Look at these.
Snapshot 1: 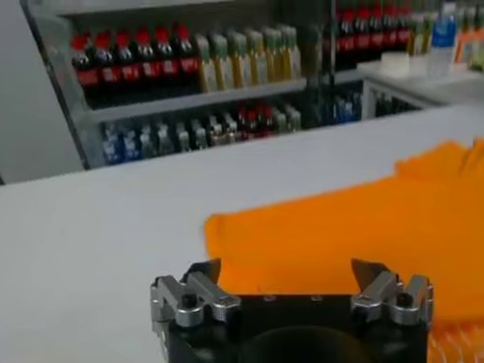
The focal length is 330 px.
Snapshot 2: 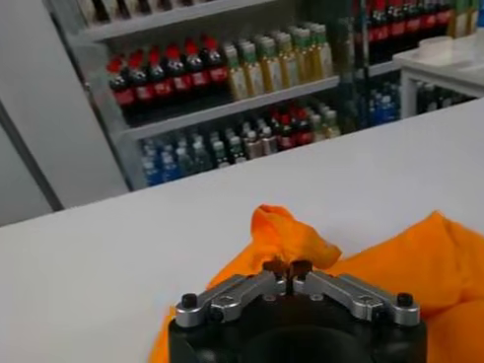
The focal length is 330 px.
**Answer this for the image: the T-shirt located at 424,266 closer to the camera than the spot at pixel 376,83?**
Yes.

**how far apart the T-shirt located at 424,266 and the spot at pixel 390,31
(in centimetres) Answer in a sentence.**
The straight-line distance between the T-shirt located at 424,266 and the spot at pixel 390,31 is 124 centimetres.

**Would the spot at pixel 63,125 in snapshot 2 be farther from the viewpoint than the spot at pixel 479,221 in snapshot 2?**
Yes.

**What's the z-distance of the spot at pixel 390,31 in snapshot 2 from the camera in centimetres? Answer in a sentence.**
Seen from the camera, the spot at pixel 390,31 in snapshot 2 lies at a depth of 127 centimetres.

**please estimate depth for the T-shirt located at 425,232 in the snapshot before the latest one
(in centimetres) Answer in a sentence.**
From where the picture was taken, the T-shirt located at 425,232 in the snapshot before the latest one is about 38 centimetres away.

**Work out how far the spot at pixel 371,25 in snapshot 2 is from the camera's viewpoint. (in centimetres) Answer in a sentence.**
The spot at pixel 371,25 in snapshot 2 has a depth from the camera of 125 centimetres.

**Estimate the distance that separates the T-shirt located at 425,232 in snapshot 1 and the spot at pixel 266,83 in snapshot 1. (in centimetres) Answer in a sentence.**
The actual distance between the T-shirt located at 425,232 in snapshot 1 and the spot at pixel 266,83 in snapshot 1 is close to 108 centimetres.

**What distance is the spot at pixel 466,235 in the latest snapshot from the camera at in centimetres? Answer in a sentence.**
The z-distance from the camera to the spot at pixel 466,235 in the latest snapshot is 34 centimetres.

